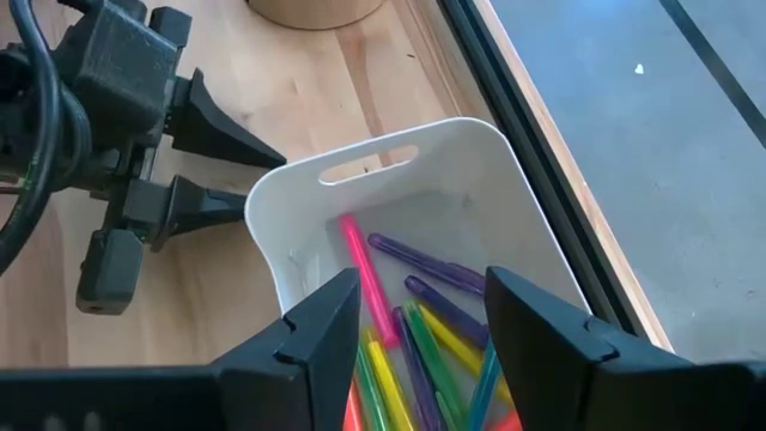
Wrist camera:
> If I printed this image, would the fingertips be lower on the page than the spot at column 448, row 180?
Yes.
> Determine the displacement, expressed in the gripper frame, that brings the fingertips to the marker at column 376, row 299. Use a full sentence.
It's 19 mm to the left, 79 mm down and 113 mm forward in the gripper's frame.
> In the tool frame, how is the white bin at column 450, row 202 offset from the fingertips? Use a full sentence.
Move 30 mm to the right, 29 mm down and 156 mm forward.
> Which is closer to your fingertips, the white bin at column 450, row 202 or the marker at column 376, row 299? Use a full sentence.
Weighing the white bin against the marker at column 376, row 299, the one closer to the hand is the marker.
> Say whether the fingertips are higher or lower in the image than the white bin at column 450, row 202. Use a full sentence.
The fingertips are lower in the image.
